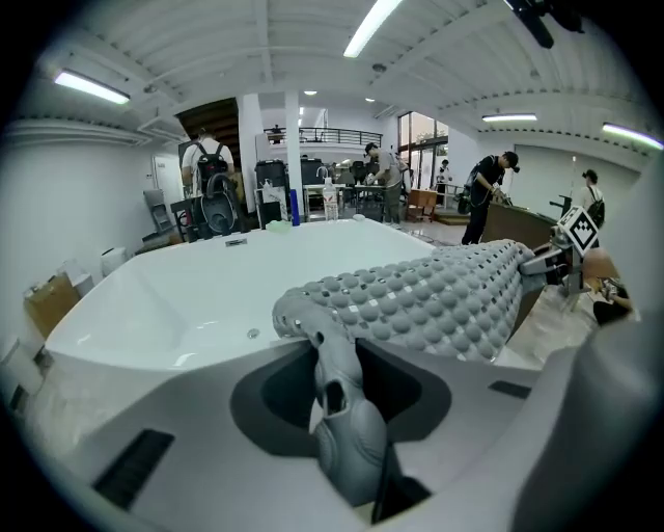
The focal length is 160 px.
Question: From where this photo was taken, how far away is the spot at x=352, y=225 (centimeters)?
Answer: approximately 82.7 cm

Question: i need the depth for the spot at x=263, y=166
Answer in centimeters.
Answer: approximately 240.3 cm

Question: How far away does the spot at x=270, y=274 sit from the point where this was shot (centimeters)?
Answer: approximately 76.3 cm

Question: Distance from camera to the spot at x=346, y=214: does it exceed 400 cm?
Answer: no

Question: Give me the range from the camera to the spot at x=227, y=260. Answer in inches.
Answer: approximately 27.0 in

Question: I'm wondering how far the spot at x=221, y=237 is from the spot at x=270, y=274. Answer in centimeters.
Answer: approximately 30.8 cm

